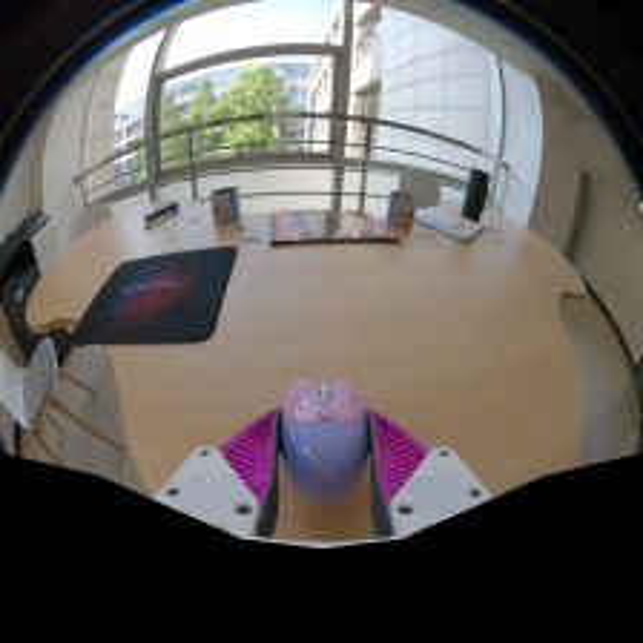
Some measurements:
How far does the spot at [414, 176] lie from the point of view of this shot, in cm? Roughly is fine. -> 133 centimeters
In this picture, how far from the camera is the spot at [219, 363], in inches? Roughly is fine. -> 10 inches
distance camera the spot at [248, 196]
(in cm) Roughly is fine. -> 170 centimeters
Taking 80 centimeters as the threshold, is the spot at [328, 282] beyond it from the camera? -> no
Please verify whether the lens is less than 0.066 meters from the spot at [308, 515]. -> no
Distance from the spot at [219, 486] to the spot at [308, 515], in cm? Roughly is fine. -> 12 centimeters
